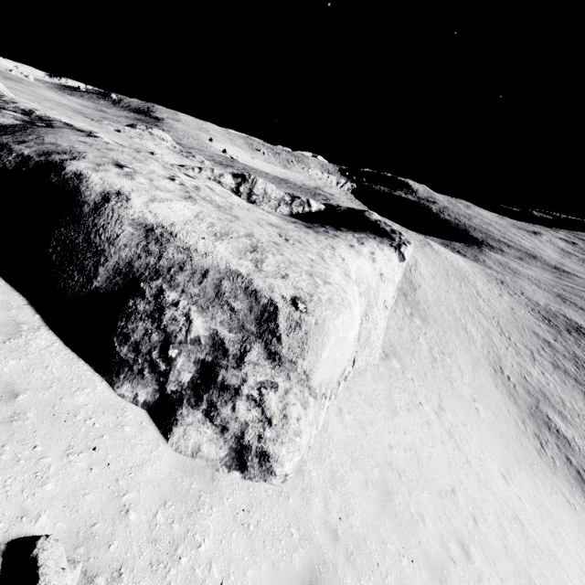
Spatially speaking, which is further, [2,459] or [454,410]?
[454,410]

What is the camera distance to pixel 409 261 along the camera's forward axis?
4269cm

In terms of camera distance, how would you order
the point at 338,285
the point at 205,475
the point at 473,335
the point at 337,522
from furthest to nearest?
1. the point at 473,335
2. the point at 338,285
3. the point at 337,522
4. the point at 205,475

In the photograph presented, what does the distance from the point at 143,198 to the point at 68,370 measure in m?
3.97

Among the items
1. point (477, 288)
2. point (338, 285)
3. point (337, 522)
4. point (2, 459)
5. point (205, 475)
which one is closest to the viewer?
point (2, 459)

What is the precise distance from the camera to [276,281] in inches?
282

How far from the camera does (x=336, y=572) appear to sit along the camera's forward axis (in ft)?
17.3

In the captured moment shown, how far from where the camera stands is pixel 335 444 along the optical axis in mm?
8367

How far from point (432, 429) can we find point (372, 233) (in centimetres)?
1214

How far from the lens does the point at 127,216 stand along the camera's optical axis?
21.2ft

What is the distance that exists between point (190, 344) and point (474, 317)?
45.5m

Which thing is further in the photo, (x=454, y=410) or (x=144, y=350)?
(x=454, y=410)

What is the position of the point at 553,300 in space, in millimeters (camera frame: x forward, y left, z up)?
(68562, -61171, -1821)

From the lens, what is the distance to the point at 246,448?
5699 mm

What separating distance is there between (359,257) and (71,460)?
1345cm

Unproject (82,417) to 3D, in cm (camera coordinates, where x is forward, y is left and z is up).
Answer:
(465, 333, -198)

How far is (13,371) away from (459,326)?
134 ft

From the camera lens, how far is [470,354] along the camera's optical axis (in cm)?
3316

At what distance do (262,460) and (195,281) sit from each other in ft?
12.9

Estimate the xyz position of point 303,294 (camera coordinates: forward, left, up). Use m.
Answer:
(7.37, -0.26, -0.06)

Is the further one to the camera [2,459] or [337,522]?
[337,522]

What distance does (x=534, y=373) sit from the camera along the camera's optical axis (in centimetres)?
3709

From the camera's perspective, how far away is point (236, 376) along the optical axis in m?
6.03
